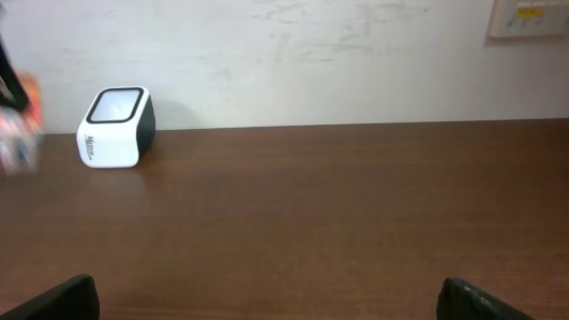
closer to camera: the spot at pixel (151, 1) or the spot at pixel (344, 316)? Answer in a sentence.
That's the spot at pixel (344, 316).
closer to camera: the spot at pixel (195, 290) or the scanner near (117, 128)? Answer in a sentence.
That's the spot at pixel (195, 290).
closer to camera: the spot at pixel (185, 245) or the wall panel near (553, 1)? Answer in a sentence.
That's the spot at pixel (185, 245).
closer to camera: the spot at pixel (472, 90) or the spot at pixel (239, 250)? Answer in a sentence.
That's the spot at pixel (239, 250).
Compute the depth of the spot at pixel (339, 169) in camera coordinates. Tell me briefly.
49.3 centimeters or so.
